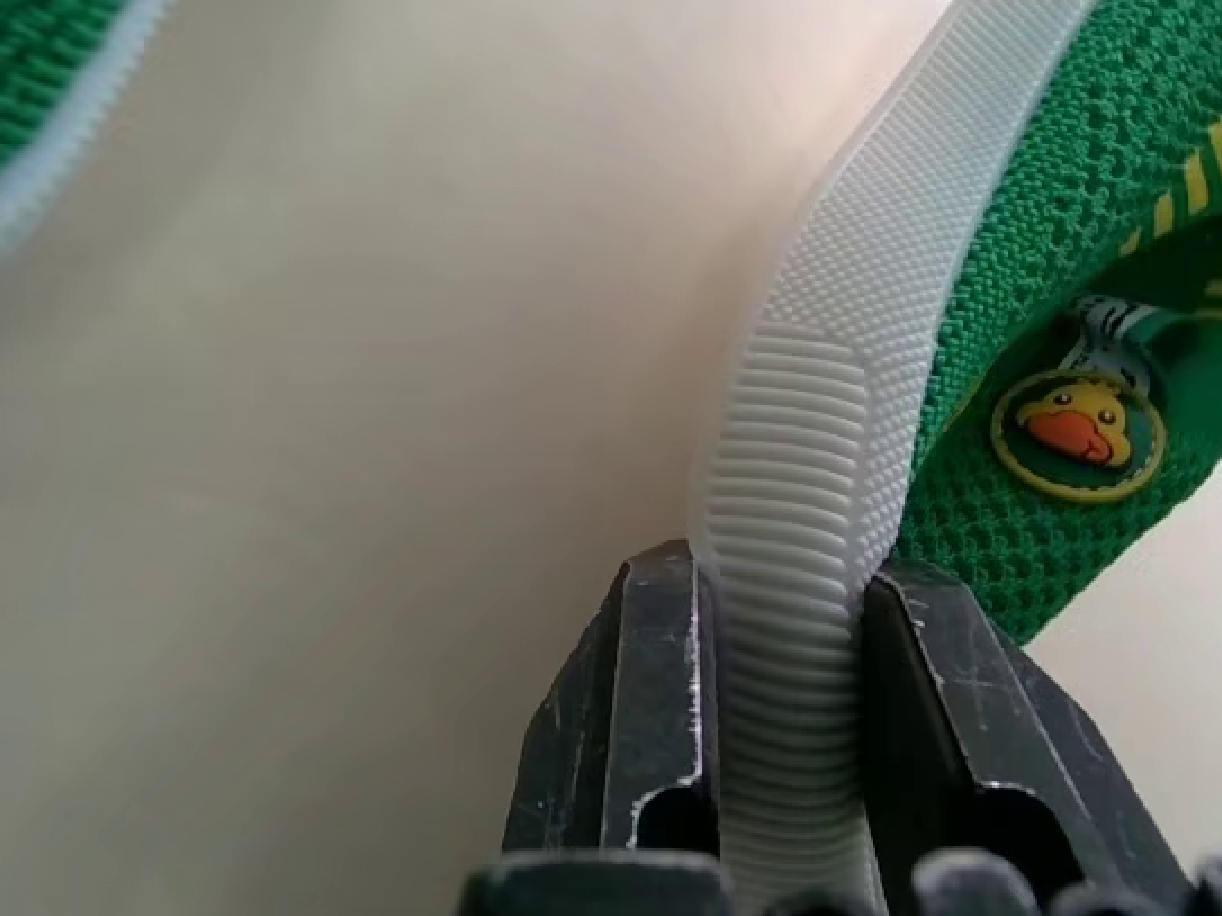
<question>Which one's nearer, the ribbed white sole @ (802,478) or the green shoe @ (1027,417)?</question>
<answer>the ribbed white sole</answer>
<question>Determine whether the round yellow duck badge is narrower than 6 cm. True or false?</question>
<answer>true</answer>
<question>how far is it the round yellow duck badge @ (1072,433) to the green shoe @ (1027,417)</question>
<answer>0.7 cm</answer>
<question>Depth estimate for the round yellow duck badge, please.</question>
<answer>13.1 cm</answer>
